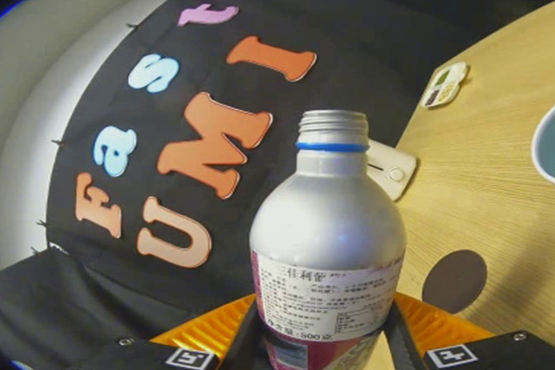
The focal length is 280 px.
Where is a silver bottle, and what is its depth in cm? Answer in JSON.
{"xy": [327, 238], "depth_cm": 9.3}
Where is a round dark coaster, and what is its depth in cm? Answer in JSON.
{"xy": [454, 280], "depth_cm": 31.4}
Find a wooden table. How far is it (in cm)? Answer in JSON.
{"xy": [530, 282], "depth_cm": 20.9}
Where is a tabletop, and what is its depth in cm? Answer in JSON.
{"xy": [513, 238], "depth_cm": 25.6}
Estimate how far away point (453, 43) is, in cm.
68.8
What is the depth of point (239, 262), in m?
1.002
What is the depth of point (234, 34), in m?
0.733
